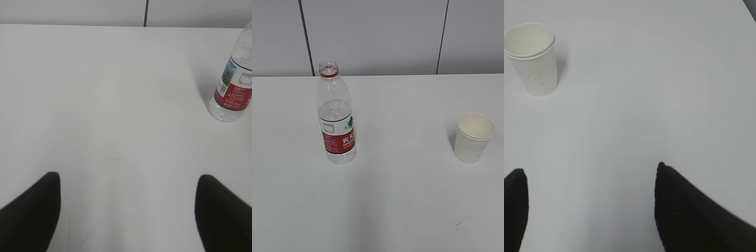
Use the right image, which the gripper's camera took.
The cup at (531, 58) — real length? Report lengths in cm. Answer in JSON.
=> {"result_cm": 10.1}
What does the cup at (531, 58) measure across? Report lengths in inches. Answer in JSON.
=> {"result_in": 2.4}
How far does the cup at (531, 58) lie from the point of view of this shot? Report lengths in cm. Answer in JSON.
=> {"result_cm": 36.2}
